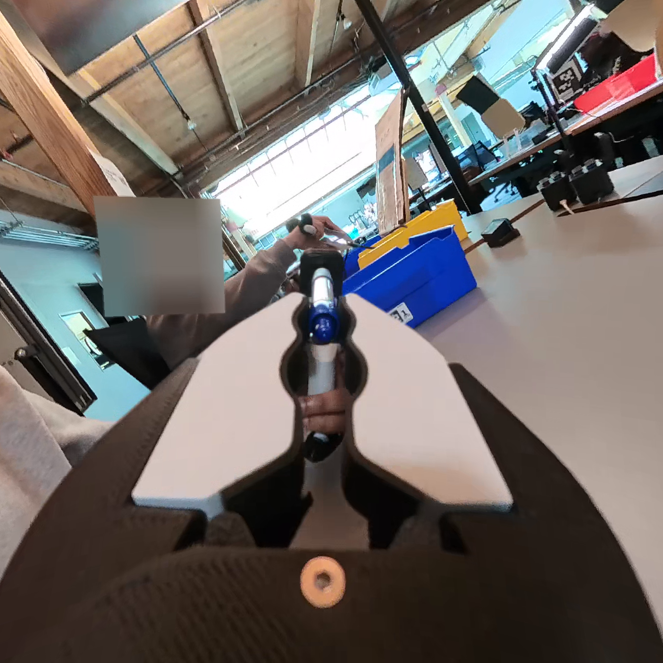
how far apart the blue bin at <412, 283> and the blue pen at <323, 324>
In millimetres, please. around 463 millimetres
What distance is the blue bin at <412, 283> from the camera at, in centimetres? around 56.6 centimetres
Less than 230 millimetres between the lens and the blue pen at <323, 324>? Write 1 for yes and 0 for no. 1
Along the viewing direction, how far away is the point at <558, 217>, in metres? around 0.662 metres
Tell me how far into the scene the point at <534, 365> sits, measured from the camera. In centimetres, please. around 32.2 centimetres
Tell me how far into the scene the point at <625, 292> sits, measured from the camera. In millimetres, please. around 338 millimetres
